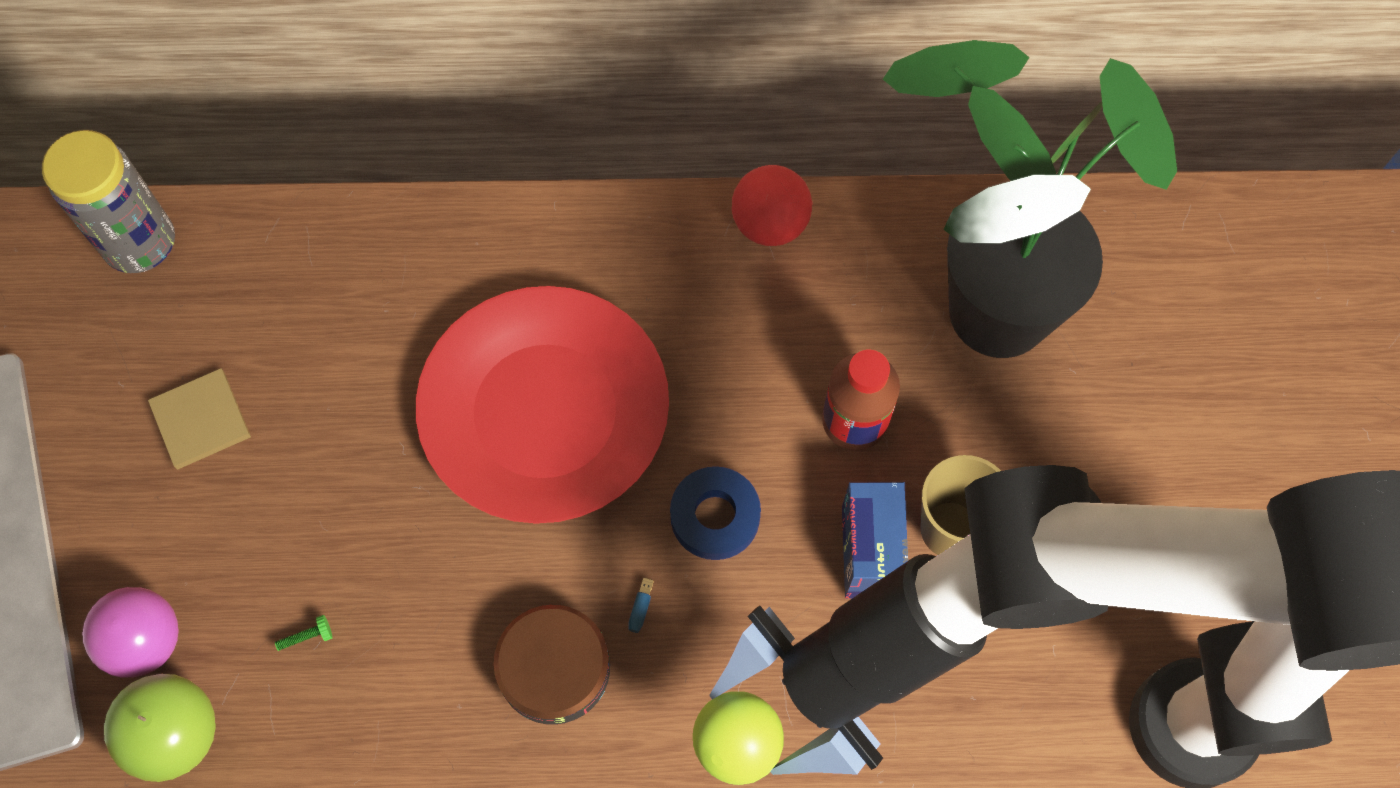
The distance between the lens and the spot at pixel <78, 710> is 1.2 metres.
A string stretched from the spot at pixel <938, 768> to the can at <552, 664> would measure 0.3 metres.
The estimated depth of the can at <552, 664> from the camera is 1.1 metres.
Relative to the camera, the jar at <108, 201> sits at a depth of 1.2 metres.
The distance from the bottle at <860, 400> to the jar at <108, 201> is 0.6 metres.
Of the two, the spot at pixel <148, 167> and the bottle at <860, 400>, the farther is the spot at pixel <148, 167>.
